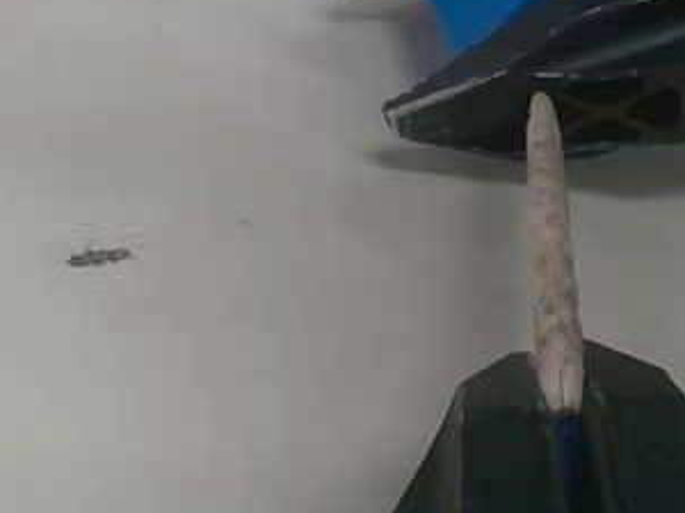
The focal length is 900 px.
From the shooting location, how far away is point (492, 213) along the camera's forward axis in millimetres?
136

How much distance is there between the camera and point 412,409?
0.378ft

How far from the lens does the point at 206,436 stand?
114mm

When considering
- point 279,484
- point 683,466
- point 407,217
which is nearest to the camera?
point 683,466

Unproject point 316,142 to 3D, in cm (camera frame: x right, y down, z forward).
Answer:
(-0.4, -1.8, 14.5)

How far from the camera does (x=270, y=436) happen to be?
11.4 centimetres

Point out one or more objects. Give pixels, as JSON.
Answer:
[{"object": "lace", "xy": [551, 254]}]

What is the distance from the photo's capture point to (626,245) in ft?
0.435

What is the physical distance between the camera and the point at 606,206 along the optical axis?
137 millimetres

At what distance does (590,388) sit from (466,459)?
0.017m

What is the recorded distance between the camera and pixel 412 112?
123mm

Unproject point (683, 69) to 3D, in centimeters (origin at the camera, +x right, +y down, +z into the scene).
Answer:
(4.3, -2.4, 11.1)

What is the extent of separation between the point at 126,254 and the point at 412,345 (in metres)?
0.042

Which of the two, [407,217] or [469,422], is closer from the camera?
[469,422]

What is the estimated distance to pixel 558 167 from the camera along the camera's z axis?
4.33 inches

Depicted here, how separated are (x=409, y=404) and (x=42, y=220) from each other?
0.194 ft

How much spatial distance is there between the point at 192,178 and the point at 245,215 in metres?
0.011

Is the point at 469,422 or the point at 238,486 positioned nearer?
the point at 469,422
